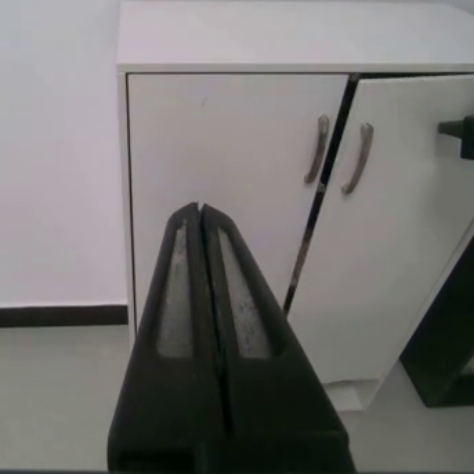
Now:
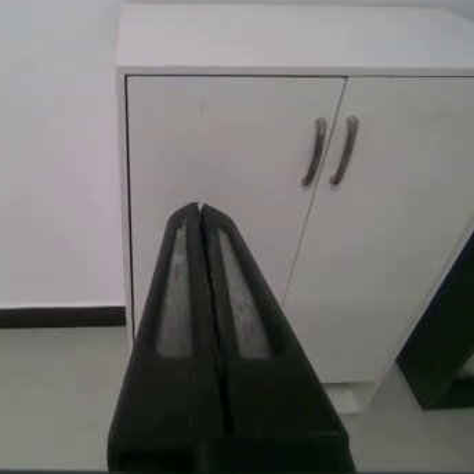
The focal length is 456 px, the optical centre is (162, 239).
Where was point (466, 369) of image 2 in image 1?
[469, 367]
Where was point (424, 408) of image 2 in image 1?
[428, 405]
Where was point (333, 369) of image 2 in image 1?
[336, 368]
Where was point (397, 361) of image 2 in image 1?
[400, 359]
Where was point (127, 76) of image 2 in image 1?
[128, 74]
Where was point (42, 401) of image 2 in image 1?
[44, 400]
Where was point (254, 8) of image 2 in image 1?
[256, 6]
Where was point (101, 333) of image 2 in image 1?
[103, 332]
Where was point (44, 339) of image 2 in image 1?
[46, 338]
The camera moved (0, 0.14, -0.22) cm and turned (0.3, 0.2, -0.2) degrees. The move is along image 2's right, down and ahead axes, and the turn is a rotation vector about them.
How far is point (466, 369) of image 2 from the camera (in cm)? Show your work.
Same point in image 1: (469, 367)
Lens distortion: small
Without the rotation = (469, 367) rotated by (-0.3, -0.2, 0.2) degrees = (467, 370)
Parallax in x = 467 - 466 = 1 px, too small to triangulate
Estimated depth ≈ 88.2 cm
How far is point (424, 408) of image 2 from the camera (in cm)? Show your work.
Same point in image 1: (428, 405)
Lens distortion: small
Without the rotation = (428, 405) rotated by (-0.3, -0.2, 0.2) degrees = (426, 408)
Parallax in x = 426 - 424 = 2 px, too small to triangulate
Estimated depth ≈ 98.4 cm
